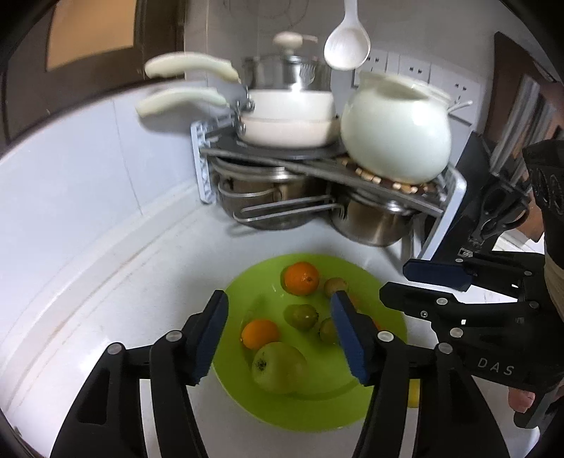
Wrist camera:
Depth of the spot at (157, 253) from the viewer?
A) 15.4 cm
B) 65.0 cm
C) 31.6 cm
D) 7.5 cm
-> C
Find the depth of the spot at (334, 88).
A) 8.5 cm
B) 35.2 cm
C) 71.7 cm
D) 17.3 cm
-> B
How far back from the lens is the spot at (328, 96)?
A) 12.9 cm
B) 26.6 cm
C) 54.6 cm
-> B
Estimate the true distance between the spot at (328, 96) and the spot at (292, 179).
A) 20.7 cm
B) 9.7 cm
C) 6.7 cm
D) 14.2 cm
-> D
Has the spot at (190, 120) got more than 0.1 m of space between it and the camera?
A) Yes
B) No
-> A
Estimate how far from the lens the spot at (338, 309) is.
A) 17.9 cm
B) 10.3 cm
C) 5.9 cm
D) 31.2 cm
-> B
